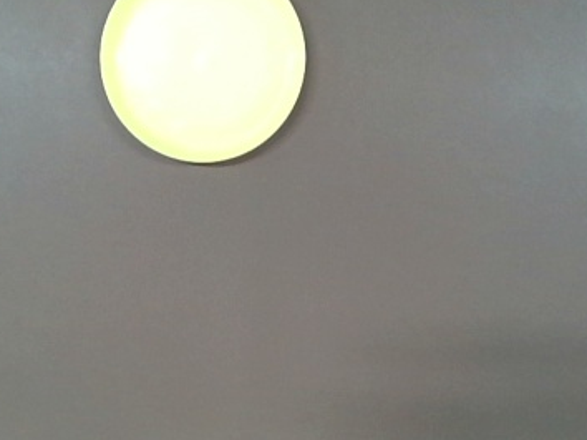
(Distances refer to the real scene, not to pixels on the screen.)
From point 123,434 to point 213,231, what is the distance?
0.22 meters

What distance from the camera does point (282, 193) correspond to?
607 millimetres

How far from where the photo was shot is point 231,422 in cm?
62.5

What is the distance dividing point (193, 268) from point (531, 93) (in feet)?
1.16

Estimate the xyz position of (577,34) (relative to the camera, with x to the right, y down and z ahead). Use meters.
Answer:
(0.257, -0.168, 0.604)

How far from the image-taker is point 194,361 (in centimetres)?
61.8

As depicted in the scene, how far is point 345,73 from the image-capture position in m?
0.60

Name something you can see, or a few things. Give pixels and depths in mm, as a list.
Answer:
- yellow plate (204, 57): 587 mm

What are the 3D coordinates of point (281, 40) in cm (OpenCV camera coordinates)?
(-1.2, -16.2, 58.5)

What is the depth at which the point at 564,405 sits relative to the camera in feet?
2.08

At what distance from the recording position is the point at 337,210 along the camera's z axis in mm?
610

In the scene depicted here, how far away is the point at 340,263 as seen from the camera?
0.61m

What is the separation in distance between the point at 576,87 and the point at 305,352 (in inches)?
13.82

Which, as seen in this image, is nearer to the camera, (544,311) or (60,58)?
(60,58)

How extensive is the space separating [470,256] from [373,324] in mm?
111

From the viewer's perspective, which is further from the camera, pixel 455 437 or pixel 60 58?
pixel 455 437

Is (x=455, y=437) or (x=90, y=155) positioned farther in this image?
(x=455, y=437)

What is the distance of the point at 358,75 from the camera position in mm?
599
